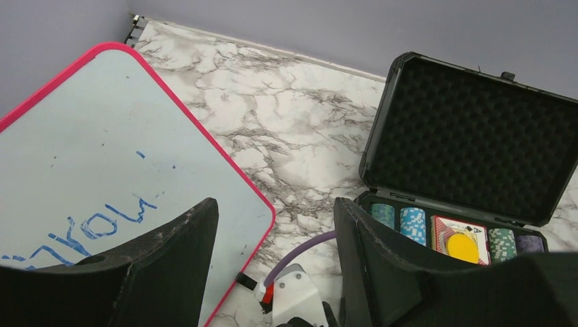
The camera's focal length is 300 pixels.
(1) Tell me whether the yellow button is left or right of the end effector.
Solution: right
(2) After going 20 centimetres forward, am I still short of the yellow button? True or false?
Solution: false
